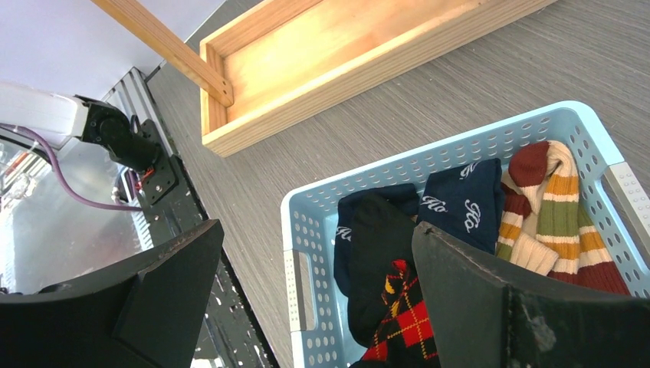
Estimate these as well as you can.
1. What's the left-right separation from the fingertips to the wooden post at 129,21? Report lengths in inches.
From here, 9.3 in left.
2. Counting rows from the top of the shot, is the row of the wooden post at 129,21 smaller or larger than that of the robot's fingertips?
The row number is smaller for the wooden post at 129,21.
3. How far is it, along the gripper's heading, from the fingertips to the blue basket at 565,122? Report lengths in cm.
14.4 cm more.
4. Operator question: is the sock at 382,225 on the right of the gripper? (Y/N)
Y.
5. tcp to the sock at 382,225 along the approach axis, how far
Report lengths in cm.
That'd be 11.0 cm.
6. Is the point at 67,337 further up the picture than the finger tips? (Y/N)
N.
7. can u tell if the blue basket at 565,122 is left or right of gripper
Should be right.
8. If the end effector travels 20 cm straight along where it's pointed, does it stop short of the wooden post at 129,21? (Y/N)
Y.
